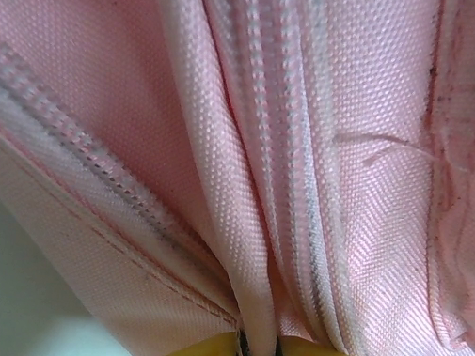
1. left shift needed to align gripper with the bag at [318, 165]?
no
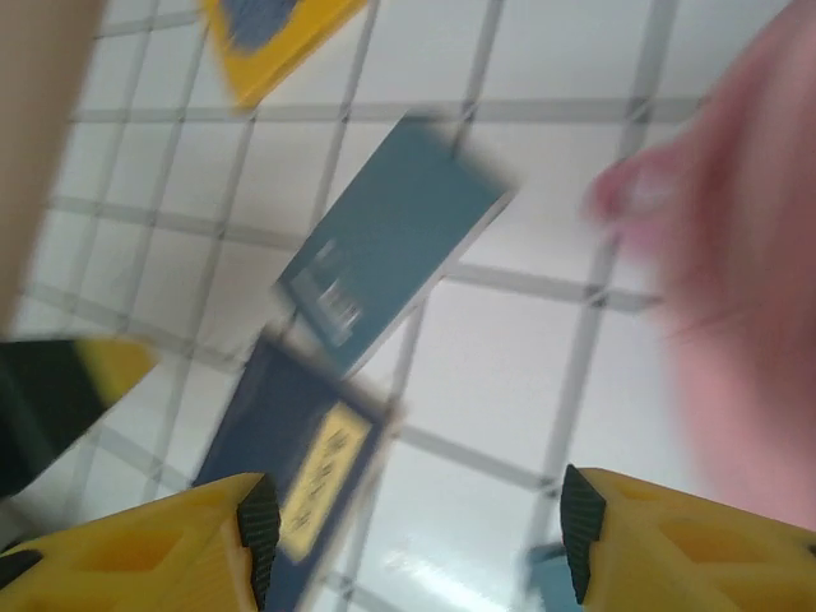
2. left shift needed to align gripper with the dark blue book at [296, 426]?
yes
